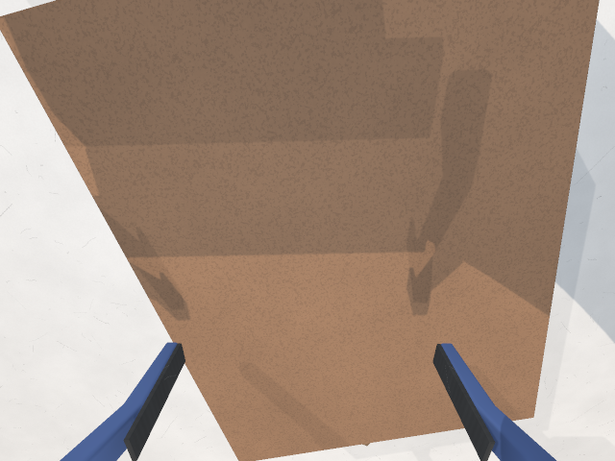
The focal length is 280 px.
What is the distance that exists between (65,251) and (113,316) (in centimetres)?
5.6

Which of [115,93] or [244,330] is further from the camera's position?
[244,330]

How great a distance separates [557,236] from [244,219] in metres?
0.124

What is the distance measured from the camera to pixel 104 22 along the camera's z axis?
0.270 feet

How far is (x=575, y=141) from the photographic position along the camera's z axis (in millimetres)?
98

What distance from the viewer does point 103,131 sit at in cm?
9.4

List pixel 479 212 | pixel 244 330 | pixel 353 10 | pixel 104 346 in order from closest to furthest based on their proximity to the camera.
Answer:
1. pixel 353 10
2. pixel 479 212
3. pixel 244 330
4. pixel 104 346

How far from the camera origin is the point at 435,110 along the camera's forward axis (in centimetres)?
9.4

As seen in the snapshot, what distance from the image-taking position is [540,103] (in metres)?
0.093

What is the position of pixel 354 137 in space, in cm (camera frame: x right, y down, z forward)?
(1.6, -3.2, 9.7)

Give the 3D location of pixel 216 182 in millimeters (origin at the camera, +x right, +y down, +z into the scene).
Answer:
(-33, -17, 102)

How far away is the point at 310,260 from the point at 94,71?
0.312ft

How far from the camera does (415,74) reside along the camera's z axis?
0.089 metres

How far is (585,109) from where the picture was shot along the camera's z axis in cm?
15.5

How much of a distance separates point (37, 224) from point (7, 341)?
0.365 ft

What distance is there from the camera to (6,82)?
144 millimetres

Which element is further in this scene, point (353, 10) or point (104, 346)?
point (104, 346)
